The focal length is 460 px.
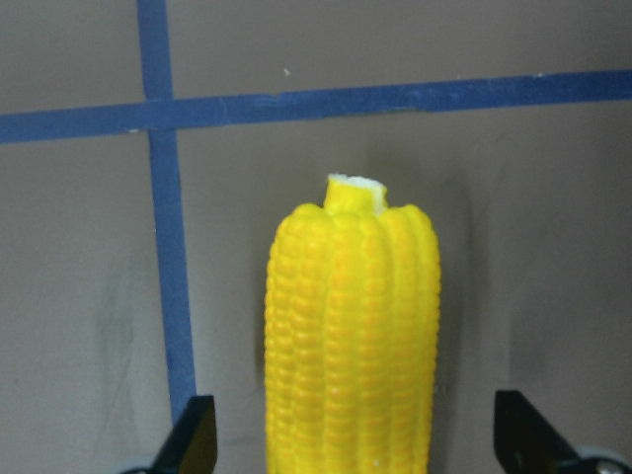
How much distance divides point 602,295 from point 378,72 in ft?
0.357

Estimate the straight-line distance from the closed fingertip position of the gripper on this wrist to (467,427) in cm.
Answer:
4.3

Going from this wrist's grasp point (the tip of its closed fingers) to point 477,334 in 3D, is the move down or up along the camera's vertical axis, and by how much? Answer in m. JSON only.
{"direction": "up", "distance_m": 0.024}

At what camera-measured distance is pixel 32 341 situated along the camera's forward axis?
0.166m

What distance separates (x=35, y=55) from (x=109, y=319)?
0.095 m

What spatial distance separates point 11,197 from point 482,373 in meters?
0.178

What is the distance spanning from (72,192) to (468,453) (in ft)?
0.554

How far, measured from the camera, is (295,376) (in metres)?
0.119

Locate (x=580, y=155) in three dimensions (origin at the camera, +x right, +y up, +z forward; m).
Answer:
(0.088, 0.028, 0.154)

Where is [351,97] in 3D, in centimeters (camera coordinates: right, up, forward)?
(1.1, 4.8, 15.4)

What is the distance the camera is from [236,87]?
155mm

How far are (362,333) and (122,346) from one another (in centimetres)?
9.6

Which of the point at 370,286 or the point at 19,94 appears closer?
the point at 370,286

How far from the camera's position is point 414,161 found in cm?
15.6

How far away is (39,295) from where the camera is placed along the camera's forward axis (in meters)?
0.164

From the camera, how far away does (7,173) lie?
0.161 meters

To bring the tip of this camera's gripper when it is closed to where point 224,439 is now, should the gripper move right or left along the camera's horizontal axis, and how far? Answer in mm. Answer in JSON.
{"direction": "left", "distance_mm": 46}

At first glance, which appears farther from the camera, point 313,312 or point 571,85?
point 571,85

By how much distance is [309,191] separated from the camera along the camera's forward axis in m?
0.158

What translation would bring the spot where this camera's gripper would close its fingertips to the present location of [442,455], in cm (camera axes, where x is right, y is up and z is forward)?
(3.3, -2.1, 0.5)

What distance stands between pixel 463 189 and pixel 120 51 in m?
0.125

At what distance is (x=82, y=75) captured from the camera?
15.7cm

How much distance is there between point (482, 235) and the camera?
0.516ft

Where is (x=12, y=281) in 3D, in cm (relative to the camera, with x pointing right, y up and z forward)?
(-11.0, -1.6, 16.4)

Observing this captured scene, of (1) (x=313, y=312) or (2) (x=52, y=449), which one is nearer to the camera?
(1) (x=313, y=312)
